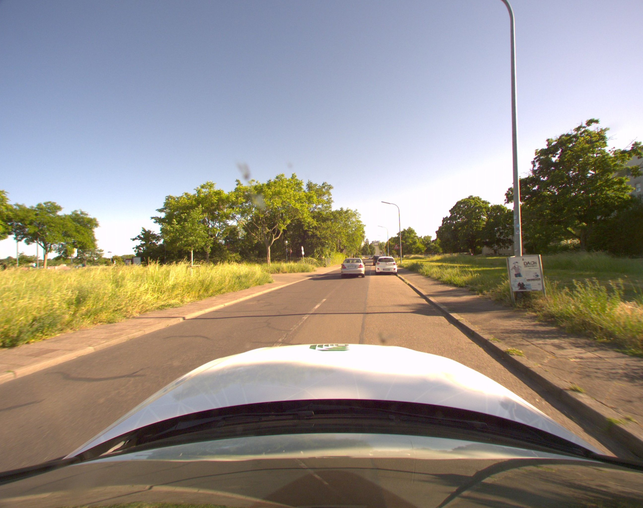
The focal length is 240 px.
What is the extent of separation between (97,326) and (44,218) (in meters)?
31.1

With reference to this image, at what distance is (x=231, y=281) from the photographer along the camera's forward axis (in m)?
12.3

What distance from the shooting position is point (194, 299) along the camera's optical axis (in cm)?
956

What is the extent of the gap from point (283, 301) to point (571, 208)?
24.5m

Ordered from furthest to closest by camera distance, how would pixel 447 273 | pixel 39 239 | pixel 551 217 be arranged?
pixel 39 239 > pixel 551 217 > pixel 447 273

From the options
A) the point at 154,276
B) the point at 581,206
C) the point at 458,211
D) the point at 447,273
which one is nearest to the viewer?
the point at 154,276

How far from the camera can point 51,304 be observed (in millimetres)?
5639

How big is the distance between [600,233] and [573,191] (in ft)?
47.1

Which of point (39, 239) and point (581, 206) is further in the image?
point (39, 239)

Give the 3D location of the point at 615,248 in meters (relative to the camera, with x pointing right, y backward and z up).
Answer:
(32.48, -27.01, 0.47)

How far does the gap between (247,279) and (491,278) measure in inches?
472

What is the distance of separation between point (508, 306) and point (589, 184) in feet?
70.9

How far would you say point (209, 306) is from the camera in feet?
27.4

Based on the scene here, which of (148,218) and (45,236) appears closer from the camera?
(45,236)

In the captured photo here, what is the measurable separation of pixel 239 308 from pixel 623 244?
4019cm

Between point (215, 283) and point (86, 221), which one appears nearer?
point (215, 283)

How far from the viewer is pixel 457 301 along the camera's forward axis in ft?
24.6

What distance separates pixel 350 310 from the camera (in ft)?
22.6

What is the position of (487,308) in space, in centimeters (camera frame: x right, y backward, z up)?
(422, -628, -144)

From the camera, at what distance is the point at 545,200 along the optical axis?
22.9 meters

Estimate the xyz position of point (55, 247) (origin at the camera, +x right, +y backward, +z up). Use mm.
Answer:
(-31254, -27843, 559)

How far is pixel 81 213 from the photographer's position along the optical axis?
91.5ft

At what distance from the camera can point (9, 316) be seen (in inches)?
188
